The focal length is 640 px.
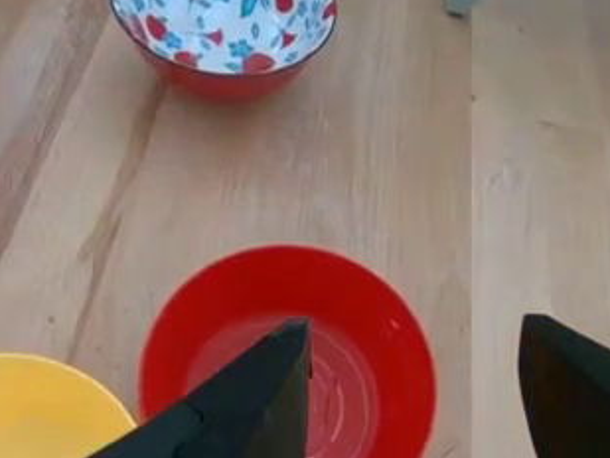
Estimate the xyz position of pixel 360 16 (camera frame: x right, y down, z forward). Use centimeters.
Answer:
(3.8, -14.5, 43.3)

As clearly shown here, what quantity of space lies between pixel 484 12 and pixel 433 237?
201 mm

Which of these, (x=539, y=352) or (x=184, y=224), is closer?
(x=539, y=352)

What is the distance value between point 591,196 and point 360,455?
0.22 metres

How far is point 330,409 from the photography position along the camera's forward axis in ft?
0.95

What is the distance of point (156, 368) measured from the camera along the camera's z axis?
10.26 inches

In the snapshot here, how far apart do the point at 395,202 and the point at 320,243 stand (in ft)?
0.17

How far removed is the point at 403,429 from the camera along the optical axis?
267 millimetres

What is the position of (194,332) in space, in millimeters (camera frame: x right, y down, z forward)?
(-48, 46, 285)

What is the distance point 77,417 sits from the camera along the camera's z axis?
0.835 feet

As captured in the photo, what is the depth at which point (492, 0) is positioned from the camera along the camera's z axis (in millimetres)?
463

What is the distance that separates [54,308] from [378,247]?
16.3 centimetres

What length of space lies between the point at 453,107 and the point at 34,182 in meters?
0.25

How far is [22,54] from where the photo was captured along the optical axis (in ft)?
1.24

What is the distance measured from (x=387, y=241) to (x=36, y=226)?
179 millimetres

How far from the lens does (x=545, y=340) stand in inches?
3.59

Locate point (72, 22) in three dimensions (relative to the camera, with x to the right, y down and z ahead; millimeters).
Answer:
(-140, -125, 394)

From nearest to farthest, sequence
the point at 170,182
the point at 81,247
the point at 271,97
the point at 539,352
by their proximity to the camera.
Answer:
1. the point at 539,352
2. the point at 81,247
3. the point at 170,182
4. the point at 271,97

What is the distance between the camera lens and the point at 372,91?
40.0cm

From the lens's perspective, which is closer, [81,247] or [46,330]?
[46,330]

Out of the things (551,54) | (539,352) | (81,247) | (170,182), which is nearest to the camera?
(539,352)

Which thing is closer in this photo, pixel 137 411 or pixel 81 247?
pixel 137 411

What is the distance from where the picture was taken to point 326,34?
0.34 metres
